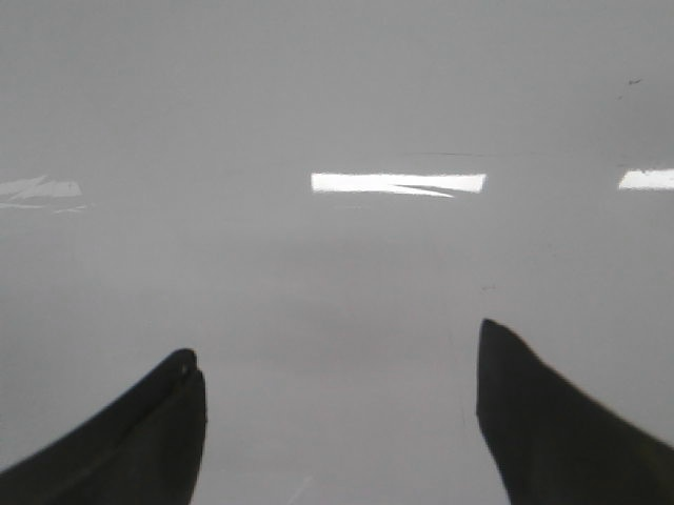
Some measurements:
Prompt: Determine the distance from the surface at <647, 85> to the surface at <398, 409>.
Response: The actual distance between the surface at <647, 85> and the surface at <398, 409> is close to 29.2 centimeters.

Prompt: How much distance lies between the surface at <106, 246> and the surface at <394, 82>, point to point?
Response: As the crow flies, the surface at <106, 246> to the surface at <394, 82> is 24.8 centimeters.

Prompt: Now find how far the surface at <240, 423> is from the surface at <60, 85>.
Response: As the crow flies, the surface at <60, 85> to the surface at <240, 423> is 28.8 centimeters.

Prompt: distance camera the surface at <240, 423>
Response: The z-distance from the camera to the surface at <240, 423> is 40.1 centimeters.

